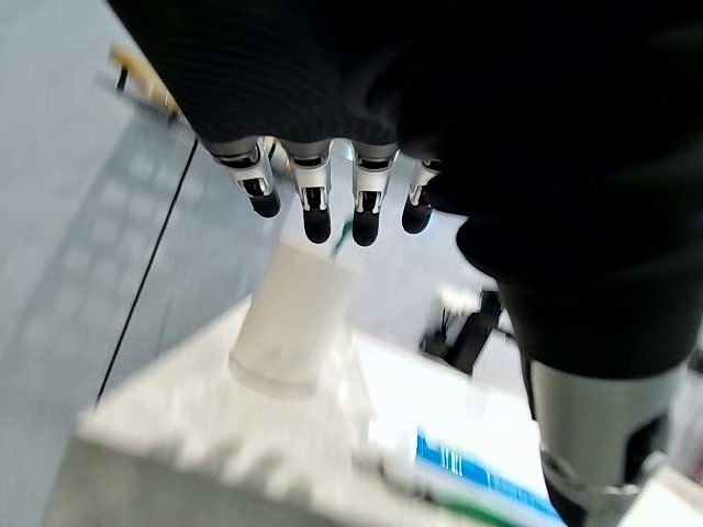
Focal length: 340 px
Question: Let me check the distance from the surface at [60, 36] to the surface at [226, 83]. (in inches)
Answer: ~32.0 inches

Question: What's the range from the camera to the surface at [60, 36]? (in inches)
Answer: ~23.1 inches

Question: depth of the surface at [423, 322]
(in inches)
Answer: ~27.6 inches

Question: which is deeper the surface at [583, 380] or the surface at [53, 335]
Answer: The surface at [53, 335]

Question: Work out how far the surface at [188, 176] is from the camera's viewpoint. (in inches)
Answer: ~24.8 inches

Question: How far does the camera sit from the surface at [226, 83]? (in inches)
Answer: ~2.5 inches

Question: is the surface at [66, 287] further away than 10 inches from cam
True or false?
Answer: True

